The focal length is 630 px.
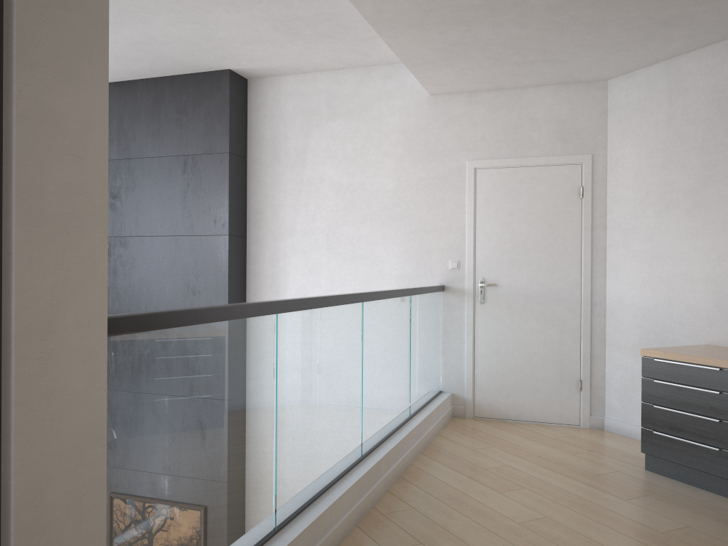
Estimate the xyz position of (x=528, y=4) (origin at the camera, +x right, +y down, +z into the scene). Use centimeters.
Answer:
(91, -149, 350)

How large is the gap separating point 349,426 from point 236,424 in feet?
3.75

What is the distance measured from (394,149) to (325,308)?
2.84 metres

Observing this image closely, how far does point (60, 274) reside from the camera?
1309 mm

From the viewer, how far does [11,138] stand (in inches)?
47.4

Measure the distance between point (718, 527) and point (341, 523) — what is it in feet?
5.94

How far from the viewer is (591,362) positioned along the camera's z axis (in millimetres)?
4909

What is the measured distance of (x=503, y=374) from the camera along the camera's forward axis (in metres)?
5.13

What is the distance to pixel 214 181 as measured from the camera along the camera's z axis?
5649 mm

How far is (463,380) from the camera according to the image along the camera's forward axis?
524cm

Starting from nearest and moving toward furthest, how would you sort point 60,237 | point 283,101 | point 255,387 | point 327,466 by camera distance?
point 60,237, point 255,387, point 327,466, point 283,101

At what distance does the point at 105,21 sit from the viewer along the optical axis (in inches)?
56.2

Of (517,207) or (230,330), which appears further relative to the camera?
(517,207)

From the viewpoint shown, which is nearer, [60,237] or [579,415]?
[60,237]

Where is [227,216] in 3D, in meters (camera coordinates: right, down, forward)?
(-1.21, -0.50, 5.60)

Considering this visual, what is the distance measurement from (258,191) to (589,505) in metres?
3.89

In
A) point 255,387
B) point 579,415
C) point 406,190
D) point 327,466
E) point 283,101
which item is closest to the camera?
point 255,387

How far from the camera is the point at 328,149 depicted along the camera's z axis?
5.63m

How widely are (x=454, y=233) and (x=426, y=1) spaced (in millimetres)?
2173

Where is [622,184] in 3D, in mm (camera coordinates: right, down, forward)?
(1942, -665, 4738)

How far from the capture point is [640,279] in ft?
15.1

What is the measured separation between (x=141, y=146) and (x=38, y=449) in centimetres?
510
